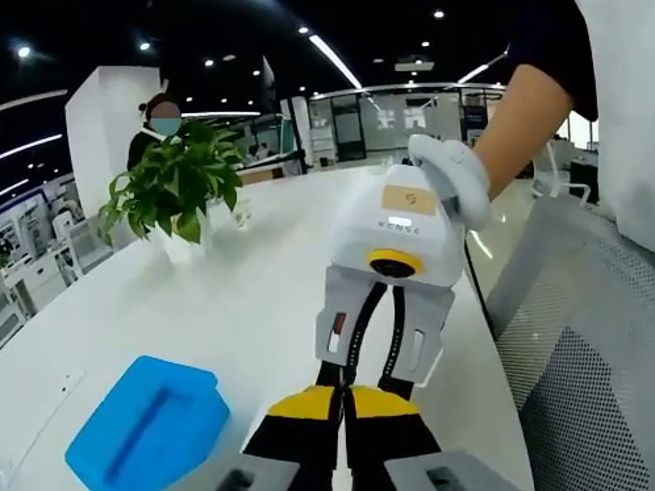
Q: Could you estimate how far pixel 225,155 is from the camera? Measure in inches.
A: 23.2 inches
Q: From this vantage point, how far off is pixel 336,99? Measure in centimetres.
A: 527.1 centimetres
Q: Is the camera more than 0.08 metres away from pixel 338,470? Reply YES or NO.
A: YES
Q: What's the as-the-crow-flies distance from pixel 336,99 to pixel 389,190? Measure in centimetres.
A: 598.0 centimetres
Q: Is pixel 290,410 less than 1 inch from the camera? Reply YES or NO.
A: NO
